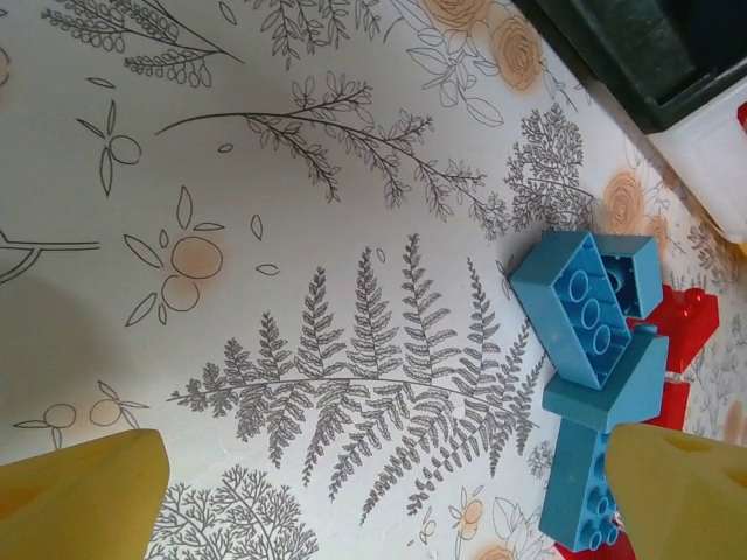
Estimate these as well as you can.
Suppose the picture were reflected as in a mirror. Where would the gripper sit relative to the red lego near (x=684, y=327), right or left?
right
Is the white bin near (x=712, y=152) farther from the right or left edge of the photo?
left
